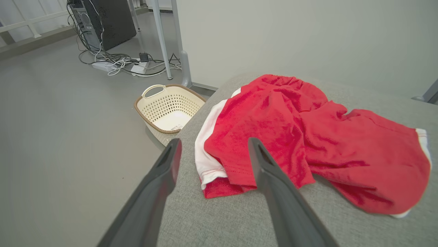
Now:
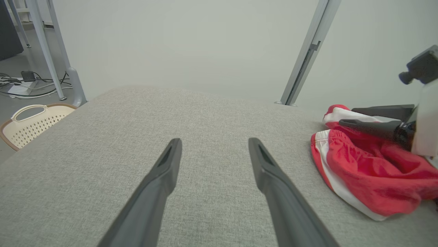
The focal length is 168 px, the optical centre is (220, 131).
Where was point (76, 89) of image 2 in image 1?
[185, 71]
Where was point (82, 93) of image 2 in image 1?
[189, 74]
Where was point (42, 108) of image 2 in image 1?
[162, 88]
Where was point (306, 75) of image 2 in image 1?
out of view
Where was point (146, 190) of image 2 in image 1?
on the gripper
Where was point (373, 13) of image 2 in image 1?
out of view
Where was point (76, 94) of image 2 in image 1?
[184, 75]
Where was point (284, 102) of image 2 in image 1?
[428, 99]
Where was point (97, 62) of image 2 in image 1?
[206, 46]
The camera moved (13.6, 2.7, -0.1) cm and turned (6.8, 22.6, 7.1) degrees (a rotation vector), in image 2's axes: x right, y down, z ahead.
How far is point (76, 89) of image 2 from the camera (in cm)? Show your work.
Same point in image 1: (185, 71)
Lens distortion: too large to triangulate
Depth ≈ 78.5 cm
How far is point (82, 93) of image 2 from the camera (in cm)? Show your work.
Same point in image 1: (189, 74)
Lens distortion: too large to triangulate
Depth ≈ 80.1 cm
